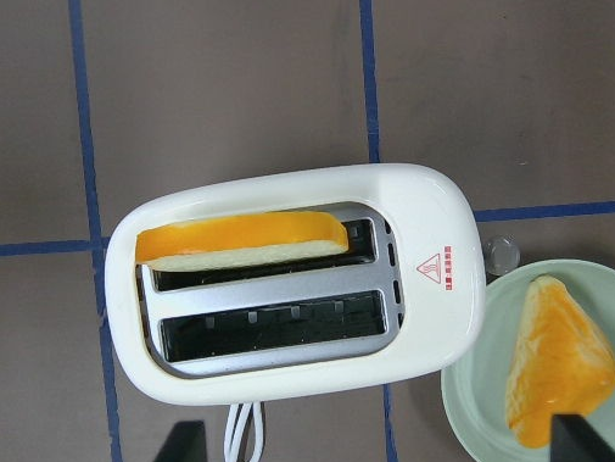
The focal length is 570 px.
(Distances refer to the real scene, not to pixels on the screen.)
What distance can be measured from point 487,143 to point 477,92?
43 millimetres

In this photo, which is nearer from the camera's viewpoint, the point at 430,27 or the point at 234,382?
the point at 234,382

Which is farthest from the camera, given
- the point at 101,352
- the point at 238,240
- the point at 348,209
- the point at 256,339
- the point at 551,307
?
the point at 101,352

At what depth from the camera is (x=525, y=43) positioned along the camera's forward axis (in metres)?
0.458

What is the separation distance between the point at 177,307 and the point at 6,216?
25.2 cm

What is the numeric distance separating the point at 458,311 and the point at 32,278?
14.58 inches

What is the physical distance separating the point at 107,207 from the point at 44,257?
0.071m

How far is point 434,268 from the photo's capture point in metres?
0.315

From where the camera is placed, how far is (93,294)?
1.629 feet

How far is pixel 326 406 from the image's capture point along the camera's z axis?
0.495m

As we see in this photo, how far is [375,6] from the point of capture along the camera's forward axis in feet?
1.516

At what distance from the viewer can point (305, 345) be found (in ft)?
1.070

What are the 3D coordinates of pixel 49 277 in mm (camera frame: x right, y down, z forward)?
(-222, 40, 497)

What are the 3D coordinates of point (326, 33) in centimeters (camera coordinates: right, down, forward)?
(1.6, -16.3, 46.6)

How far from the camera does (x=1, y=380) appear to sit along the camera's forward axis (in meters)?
0.508

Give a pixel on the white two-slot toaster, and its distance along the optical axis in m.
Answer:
(307, 352), 0.326 m

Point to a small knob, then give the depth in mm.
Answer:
(501, 254), 339 mm

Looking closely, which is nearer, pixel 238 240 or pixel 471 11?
pixel 238 240

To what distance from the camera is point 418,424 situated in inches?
19.38
